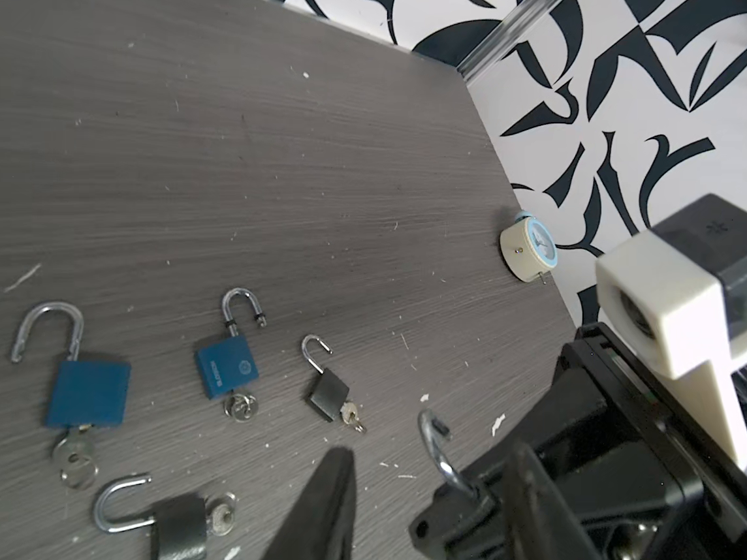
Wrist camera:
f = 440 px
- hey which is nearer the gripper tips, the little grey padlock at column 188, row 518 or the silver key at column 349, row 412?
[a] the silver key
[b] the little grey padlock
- b
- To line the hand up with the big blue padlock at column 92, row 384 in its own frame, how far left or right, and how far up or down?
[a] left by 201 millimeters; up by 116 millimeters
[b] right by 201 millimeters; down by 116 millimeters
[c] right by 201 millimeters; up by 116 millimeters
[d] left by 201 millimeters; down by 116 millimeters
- d
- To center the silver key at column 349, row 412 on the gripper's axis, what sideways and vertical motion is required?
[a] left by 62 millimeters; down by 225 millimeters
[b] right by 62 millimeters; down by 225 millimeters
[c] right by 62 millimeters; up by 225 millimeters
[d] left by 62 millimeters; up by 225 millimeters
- a
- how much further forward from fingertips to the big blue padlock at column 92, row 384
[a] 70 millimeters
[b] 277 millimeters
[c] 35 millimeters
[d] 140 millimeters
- d
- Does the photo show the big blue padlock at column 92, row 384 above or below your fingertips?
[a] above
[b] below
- a
